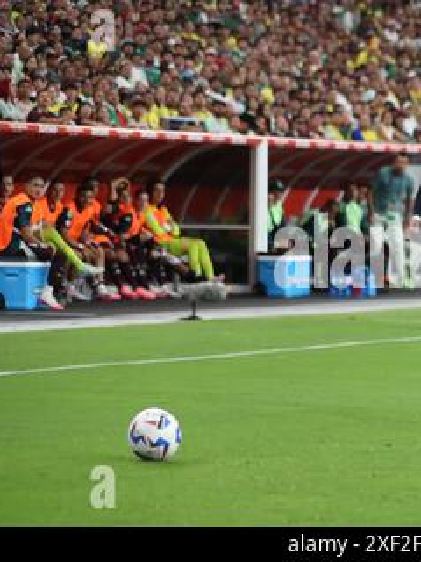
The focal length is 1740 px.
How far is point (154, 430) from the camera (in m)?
9.750
